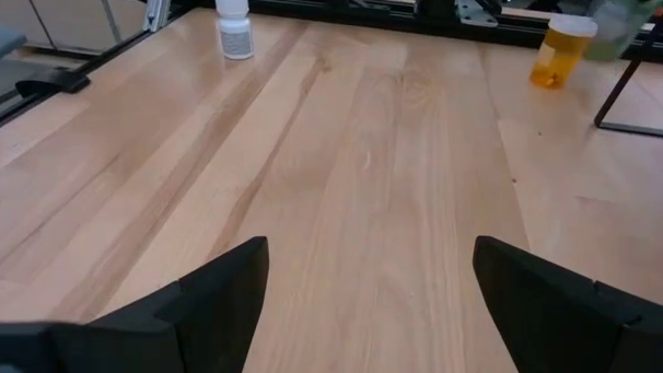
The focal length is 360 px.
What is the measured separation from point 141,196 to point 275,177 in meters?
0.092

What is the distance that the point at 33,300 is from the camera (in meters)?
0.187

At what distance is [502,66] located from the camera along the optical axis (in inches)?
17.16

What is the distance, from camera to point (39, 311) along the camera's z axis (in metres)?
0.183

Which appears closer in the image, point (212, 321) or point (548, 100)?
point (212, 321)

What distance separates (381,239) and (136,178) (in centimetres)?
18.0

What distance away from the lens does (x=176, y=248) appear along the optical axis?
215mm

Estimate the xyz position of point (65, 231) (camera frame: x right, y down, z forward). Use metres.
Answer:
(-0.165, 0.028, 0.221)

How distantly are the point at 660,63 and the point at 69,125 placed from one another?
2.273 ft

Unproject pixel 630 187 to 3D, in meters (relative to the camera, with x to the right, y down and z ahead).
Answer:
(0.239, 0.001, 0.276)

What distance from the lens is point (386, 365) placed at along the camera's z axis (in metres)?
0.170

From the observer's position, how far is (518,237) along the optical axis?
233mm

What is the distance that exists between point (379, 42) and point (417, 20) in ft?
0.237

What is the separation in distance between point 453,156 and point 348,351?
0.185 meters

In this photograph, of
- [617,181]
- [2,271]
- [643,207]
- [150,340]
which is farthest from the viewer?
[617,181]

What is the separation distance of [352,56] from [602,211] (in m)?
0.306

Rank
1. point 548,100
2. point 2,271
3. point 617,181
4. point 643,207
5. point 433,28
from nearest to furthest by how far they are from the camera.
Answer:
point 2,271
point 643,207
point 617,181
point 548,100
point 433,28

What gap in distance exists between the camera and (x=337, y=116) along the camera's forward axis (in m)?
0.331

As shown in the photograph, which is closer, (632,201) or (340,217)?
(340,217)

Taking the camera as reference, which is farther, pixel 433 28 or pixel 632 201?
pixel 433 28

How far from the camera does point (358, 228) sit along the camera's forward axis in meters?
0.233

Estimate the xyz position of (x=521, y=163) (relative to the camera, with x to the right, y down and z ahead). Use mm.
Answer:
(158, -19, 292)

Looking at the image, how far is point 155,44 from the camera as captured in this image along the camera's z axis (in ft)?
1.421
